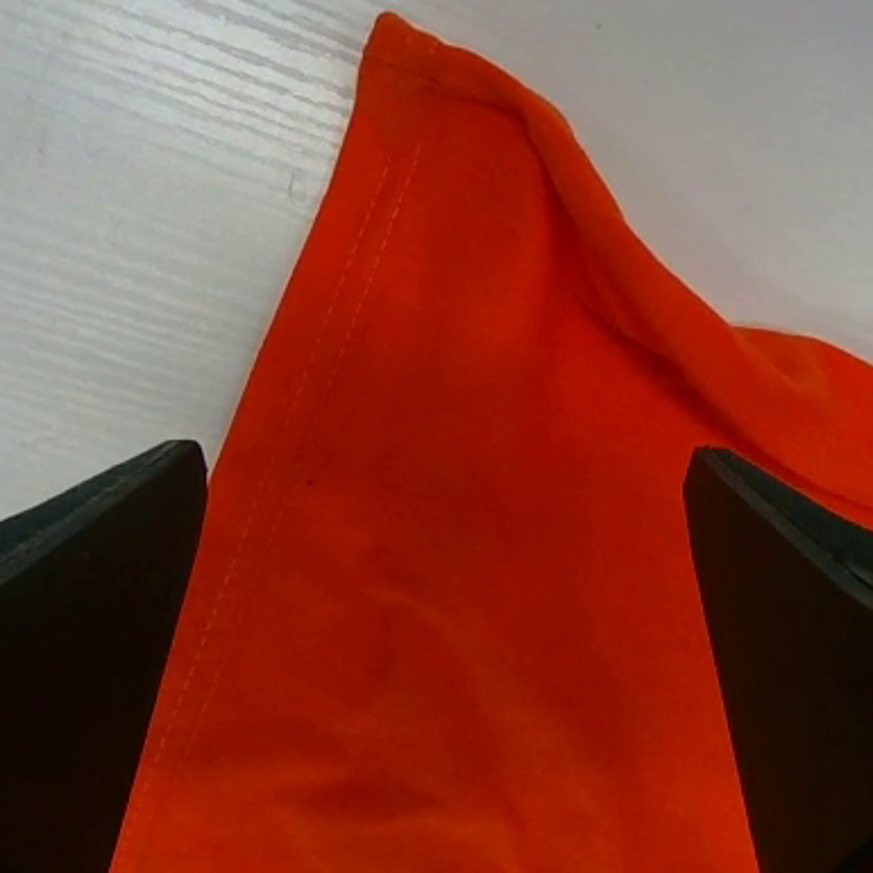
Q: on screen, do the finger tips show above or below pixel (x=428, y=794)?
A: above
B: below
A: A
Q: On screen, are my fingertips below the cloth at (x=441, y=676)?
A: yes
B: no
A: B
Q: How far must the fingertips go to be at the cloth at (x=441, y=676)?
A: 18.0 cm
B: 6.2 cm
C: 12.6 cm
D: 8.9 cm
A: D
